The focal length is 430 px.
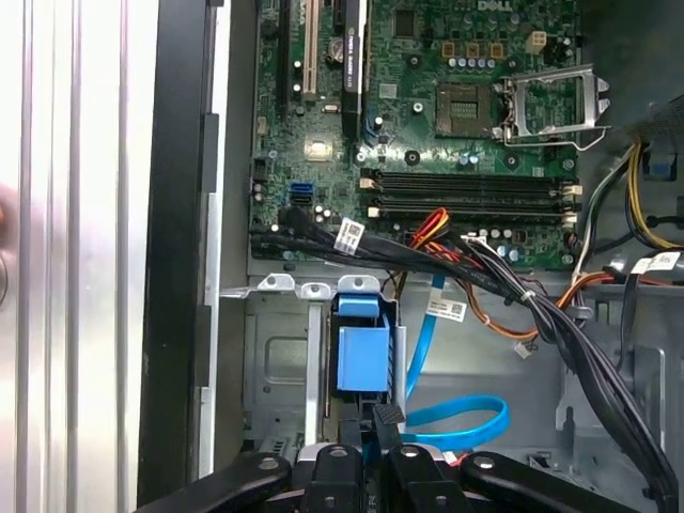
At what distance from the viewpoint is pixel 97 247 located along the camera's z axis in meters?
0.340

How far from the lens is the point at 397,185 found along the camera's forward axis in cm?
30.9

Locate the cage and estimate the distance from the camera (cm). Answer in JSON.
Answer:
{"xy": [279, 364], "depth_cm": 33.0}

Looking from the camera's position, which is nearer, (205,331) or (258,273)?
(205,331)

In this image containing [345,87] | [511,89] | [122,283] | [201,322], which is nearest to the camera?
[201,322]

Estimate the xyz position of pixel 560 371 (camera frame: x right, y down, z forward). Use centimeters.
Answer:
(17.4, 8.7, 33.1)

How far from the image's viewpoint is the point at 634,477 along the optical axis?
25.7 cm

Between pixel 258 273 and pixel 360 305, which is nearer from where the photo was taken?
pixel 360 305

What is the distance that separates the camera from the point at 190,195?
16.2 cm

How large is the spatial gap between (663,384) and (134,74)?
0.425 m

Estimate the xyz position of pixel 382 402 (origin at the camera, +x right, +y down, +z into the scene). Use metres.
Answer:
(0.018, 0.060, 0.180)

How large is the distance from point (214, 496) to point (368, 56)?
0.258 meters

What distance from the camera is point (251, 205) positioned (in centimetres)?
31.8

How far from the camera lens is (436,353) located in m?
0.332

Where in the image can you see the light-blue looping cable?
(462, 424)

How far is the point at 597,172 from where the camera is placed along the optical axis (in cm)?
32.8

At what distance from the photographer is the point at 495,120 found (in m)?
0.321

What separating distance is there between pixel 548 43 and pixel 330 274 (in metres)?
0.243

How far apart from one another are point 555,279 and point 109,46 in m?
0.403
